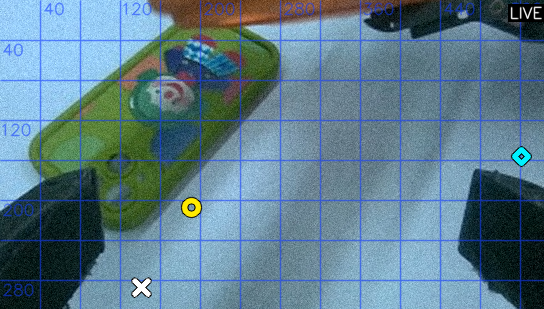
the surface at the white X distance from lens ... 0.170m
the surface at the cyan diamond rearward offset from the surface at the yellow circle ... 0.041m
